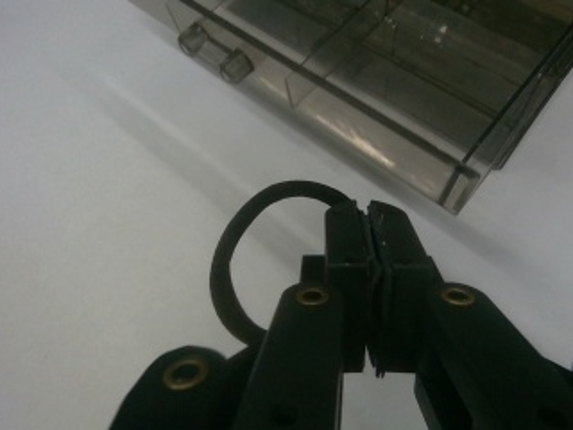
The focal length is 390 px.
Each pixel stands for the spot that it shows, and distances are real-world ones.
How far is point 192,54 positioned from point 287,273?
111 millimetres

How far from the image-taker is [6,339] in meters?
0.21

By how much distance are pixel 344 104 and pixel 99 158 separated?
179mm

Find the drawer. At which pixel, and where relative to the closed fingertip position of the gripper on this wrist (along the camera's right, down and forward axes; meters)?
[366, 108], offset (0.006, -0.041, 0.014)

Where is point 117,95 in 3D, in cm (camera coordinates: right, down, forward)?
(-11.2, -7.9, 26.9)

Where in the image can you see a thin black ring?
[249, 260]

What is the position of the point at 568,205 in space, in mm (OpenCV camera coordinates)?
(155, -5, 200)

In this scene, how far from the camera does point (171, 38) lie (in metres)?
0.29

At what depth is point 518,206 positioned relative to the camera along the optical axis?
0.20 meters

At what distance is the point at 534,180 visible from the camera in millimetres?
208

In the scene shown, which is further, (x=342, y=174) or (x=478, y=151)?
(x=342, y=174)

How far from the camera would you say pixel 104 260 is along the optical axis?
219mm

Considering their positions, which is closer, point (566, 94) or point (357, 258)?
point (357, 258)

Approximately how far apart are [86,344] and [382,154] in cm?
17.0

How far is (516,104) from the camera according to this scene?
0.407ft

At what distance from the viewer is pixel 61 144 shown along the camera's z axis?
0.843 ft

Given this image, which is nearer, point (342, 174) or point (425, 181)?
point (425, 181)

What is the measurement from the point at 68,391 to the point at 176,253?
7.9 cm

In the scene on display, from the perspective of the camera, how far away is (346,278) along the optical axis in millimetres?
78
